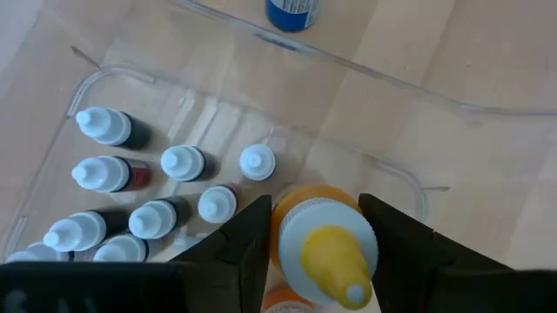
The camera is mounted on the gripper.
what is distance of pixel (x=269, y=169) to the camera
127 millimetres.
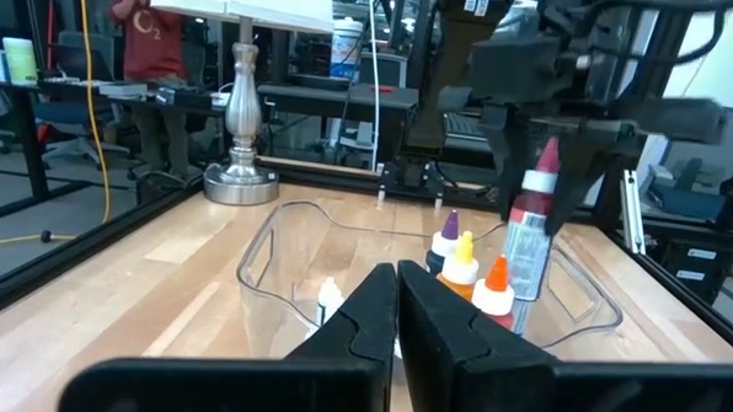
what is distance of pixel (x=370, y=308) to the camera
75 millimetres.
